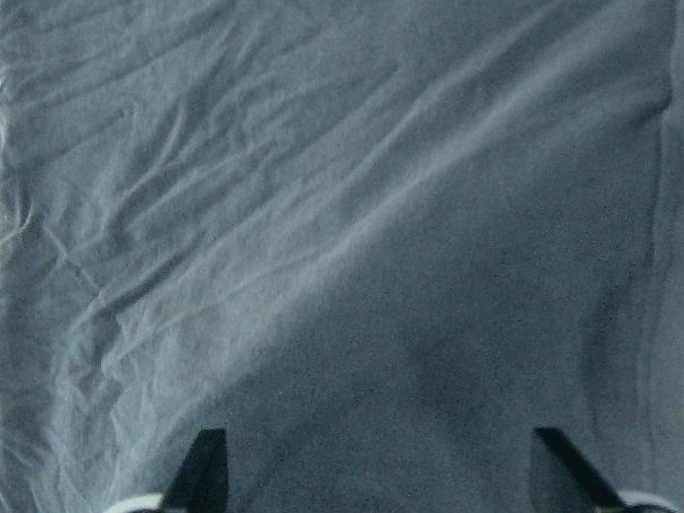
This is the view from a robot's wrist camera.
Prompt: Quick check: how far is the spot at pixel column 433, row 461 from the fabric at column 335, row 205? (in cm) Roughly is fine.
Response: 10 cm.

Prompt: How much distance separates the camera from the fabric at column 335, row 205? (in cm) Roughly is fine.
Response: 20 cm.

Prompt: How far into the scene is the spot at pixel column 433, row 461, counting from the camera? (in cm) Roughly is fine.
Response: 19 cm.

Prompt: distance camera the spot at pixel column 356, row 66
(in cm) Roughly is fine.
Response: 21 cm.

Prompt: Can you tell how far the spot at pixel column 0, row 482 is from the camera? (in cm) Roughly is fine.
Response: 27 cm.

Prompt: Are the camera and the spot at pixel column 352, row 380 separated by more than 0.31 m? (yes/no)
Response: No.

